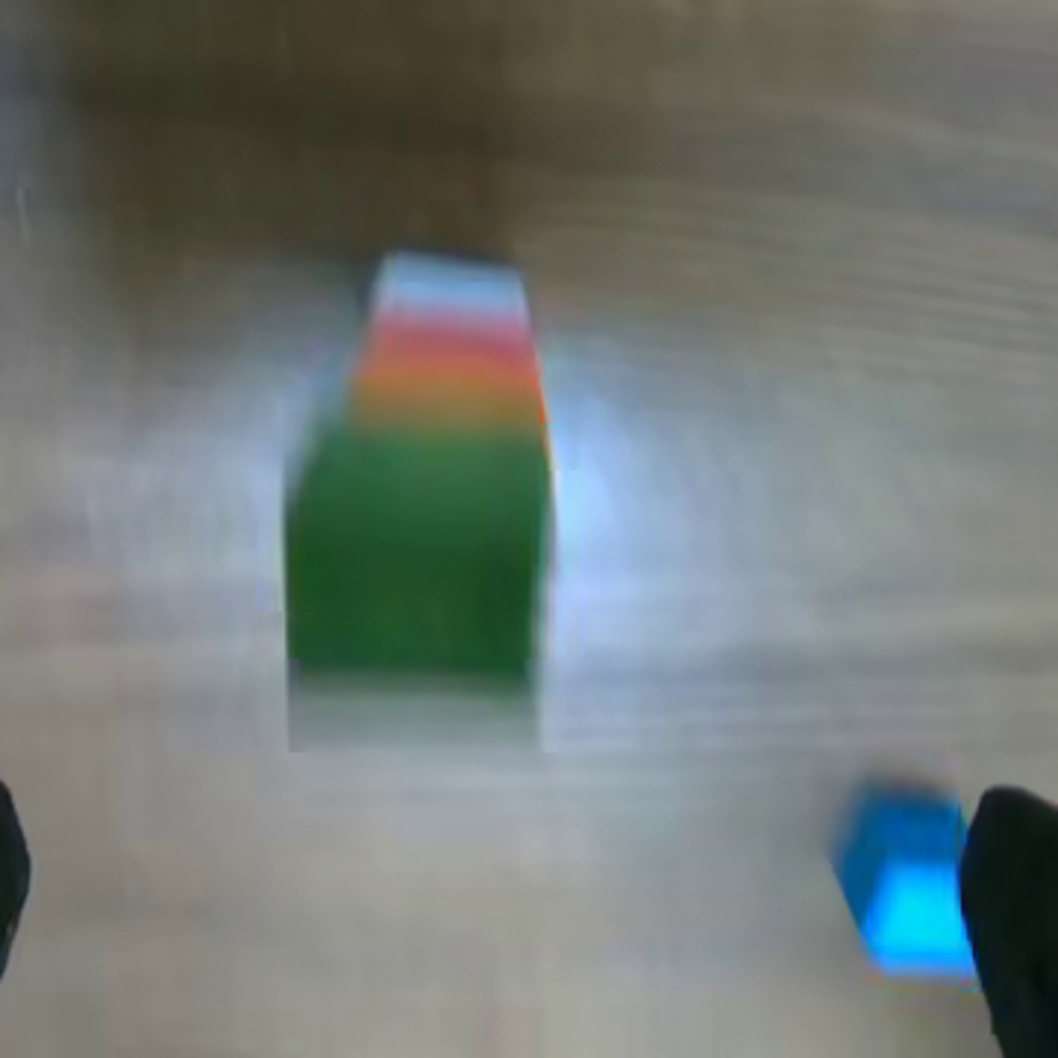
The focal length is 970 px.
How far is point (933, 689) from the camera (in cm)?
22.2
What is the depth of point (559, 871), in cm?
24.5
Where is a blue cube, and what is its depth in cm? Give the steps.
Pixel: (897, 856)
Edge pixels: (897, 790), (908, 975)
Size in pixels = √((908 − 897)² + (975 − 790)²) = 185 px
Real size ≈ 4.2 cm
Distance from the camera = focal length × real size / size in pixels = 970 × 4.2 / 185 = 22.0 cm
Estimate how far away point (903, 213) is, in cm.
17.7
